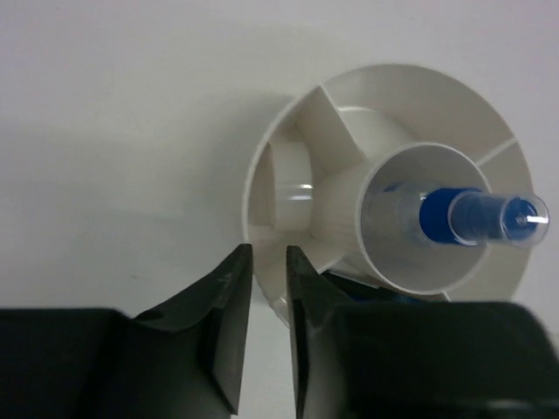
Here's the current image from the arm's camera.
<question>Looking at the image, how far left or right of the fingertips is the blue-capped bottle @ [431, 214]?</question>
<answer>6.3 cm to the right, roughly.</answer>
